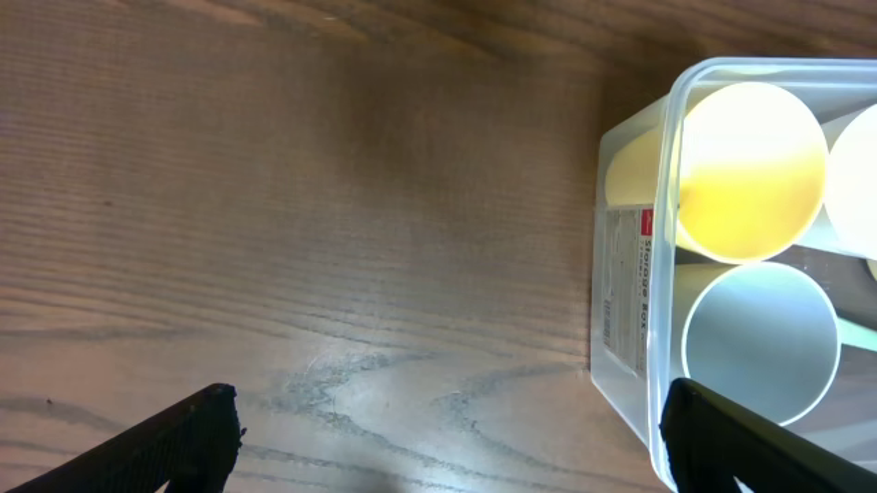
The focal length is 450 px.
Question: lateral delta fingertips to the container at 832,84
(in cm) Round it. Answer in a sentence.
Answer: Measured left/right from the fingertips, the container at 832,84 sits 17 cm to the right.

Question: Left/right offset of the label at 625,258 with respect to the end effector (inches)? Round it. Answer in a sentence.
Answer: The off-center distance of the label at 625,258 from the gripper centerline is 4 in to the right.

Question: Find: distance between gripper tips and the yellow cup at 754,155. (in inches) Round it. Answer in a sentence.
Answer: The yellow cup at 754,155 lies roughly 8 in from the fingertips.

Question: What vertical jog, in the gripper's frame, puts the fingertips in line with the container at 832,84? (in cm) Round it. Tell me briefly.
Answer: The gripper should go 5 cm up.

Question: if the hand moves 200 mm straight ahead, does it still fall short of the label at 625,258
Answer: No.

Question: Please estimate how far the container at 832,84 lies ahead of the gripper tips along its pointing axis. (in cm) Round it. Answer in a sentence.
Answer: The gripper's remaining advance to be level with the container at 832,84 is 13 cm.

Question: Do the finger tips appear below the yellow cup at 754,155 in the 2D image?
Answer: Yes.

